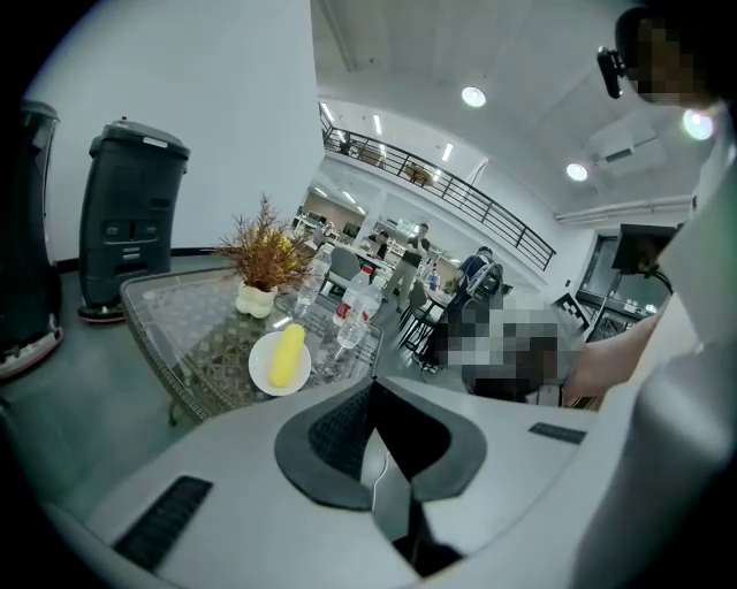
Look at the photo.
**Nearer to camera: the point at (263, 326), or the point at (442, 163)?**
The point at (263, 326).

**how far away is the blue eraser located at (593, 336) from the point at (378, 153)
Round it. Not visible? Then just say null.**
null

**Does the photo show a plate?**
Yes.

